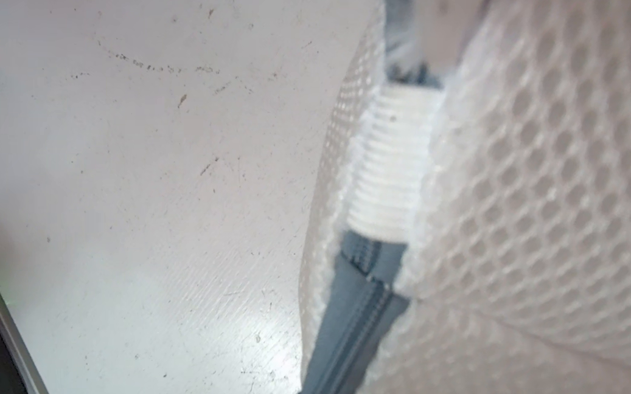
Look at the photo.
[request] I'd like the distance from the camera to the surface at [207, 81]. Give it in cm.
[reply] about 30.2 centimetres
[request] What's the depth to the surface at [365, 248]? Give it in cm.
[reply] about 7.3 centimetres
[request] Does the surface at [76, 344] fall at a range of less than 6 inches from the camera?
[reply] no
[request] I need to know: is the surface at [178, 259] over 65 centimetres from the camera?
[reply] no
